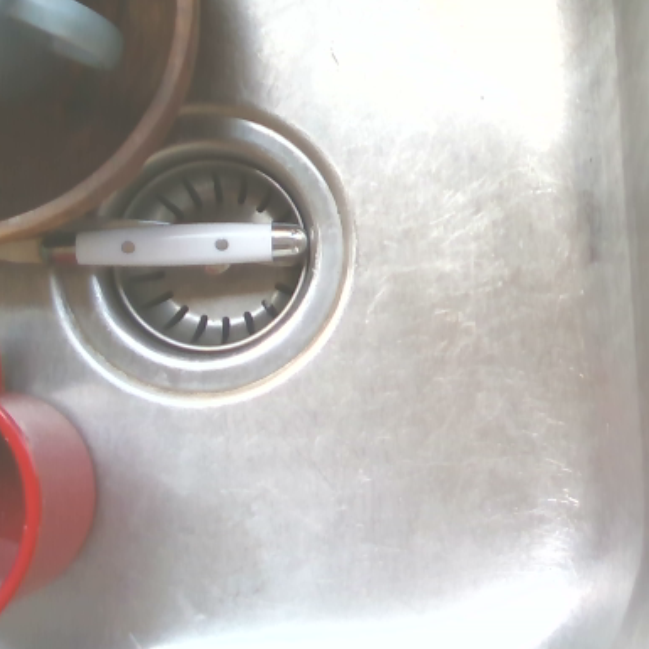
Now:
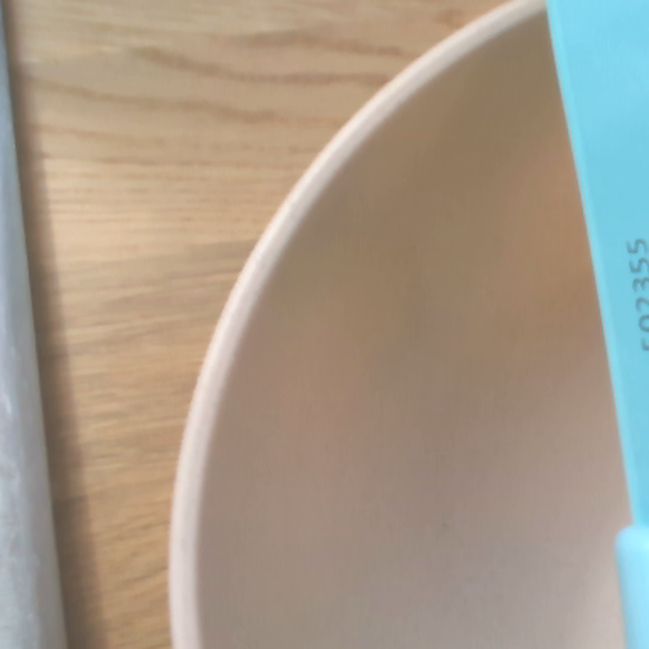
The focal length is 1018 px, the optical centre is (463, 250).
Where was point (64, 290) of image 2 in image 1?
out of view
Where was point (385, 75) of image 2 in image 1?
out of view
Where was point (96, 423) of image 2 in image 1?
out of view
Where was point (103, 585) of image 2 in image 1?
out of view
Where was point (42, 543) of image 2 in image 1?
out of view
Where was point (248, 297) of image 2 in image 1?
out of view
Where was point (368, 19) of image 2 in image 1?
out of view
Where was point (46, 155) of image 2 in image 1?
out of view
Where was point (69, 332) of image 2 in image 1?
out of view
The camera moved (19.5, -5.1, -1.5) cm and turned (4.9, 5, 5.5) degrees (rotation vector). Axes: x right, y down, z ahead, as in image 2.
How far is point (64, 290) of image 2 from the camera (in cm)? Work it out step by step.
In image 1: out of view, so can't triangulate
Depth by eye ≈ 22.9 cm
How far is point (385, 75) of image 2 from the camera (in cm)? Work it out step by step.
In image 1: out of view, so can't triangulate
Depth by eye ≈ 24.0 cm
